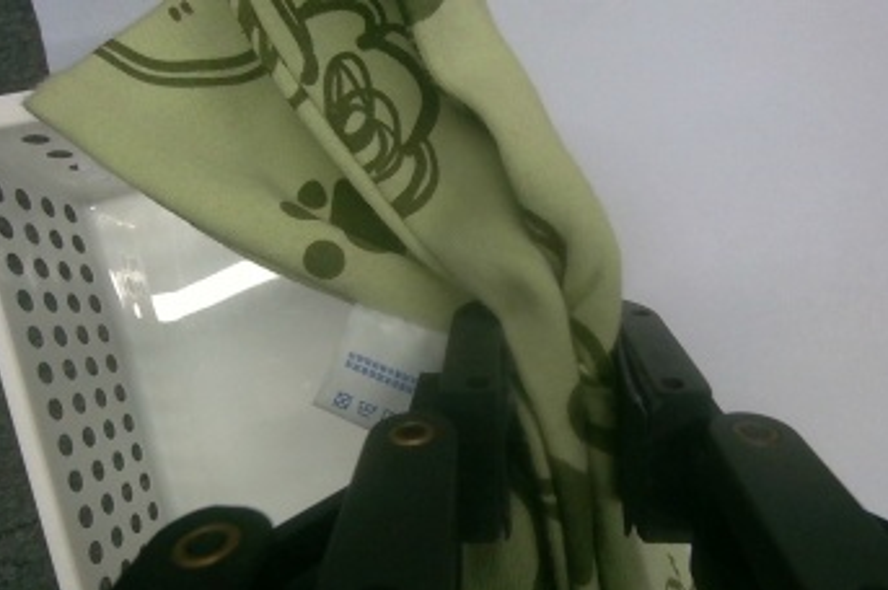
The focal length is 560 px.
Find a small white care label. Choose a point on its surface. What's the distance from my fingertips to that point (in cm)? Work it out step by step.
Where the fingertips would meet: at (548, 342), depth ≈ 11.2 cm
Small white care label: at (389, 350), depth ≈ 11.8 cm
Forward = object depth - fingertip depth = 11.8 - 11.2 = 0.6 cm
Right of the fingertips ≈ -3.3 cm
Down from the fingertips ≈ 0.2 cm
Total distance = √(forward² + right² + down²) = √(0.6² + (-3.3)² + 0.2²) = 3.4 cm
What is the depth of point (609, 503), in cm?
9.1
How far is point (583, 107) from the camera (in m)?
0.322
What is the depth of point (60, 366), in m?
0.218
